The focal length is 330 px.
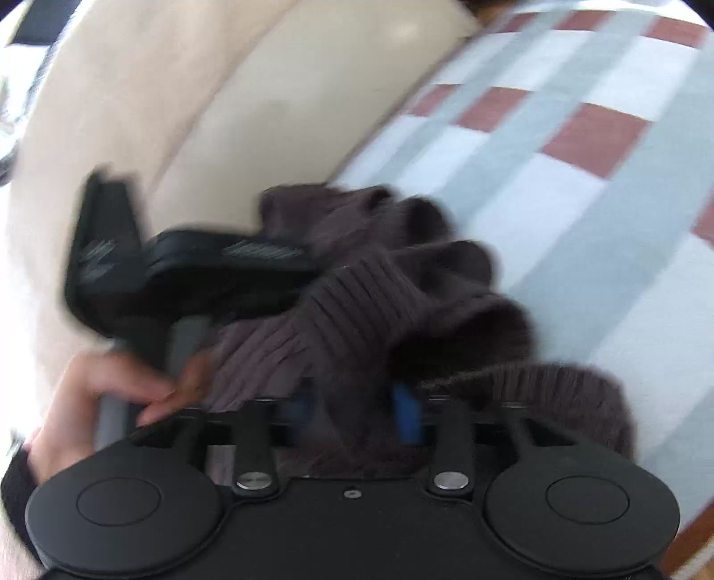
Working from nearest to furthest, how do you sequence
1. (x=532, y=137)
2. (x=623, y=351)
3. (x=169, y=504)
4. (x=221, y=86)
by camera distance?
1. (x=169, y=504)
2. (x=623, y=351)
3. (x=532, y=137)
4. (x=221, y=86)

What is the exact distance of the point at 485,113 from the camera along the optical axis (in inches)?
9.54

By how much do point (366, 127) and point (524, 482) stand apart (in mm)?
457

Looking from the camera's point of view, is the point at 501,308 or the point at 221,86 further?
the point at 221,86

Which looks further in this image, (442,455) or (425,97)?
(425,97)

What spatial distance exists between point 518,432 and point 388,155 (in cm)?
34.8

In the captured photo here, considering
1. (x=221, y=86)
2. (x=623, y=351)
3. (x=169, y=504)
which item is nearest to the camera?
(x=169, y=504)

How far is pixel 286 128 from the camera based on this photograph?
0.385 m

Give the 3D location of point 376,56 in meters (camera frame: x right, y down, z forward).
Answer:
(0.040, -0.343, 0.349)

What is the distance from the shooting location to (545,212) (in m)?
0.160

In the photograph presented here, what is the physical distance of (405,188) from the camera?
0.938 ft

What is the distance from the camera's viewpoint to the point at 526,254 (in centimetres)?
16.1

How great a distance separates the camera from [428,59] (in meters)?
0.362

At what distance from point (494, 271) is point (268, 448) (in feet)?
0.512

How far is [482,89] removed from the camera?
0.264 meters

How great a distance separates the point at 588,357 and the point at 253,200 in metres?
0.430

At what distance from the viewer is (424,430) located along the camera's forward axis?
0.263ft

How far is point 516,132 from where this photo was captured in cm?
20.4

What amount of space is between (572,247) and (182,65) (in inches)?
18.36

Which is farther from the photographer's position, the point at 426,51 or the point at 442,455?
the point at 426,51

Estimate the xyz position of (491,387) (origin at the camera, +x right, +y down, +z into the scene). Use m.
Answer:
(0.053, 0.030, 0.110)

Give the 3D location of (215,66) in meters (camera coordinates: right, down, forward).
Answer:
(-0.170, -0.311, 0.312)

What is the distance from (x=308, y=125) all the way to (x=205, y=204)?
0.590 feet
